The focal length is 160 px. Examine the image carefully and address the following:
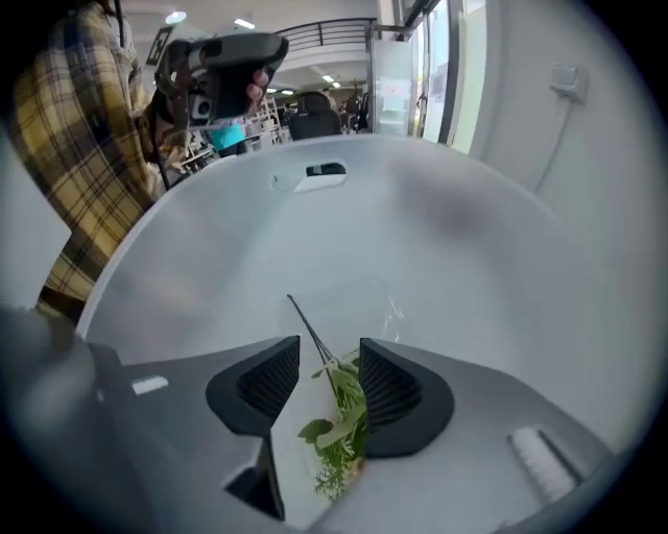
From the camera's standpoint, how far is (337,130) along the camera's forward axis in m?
0.924

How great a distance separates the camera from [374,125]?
2.278 m

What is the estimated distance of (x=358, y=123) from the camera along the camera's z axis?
343.1cm
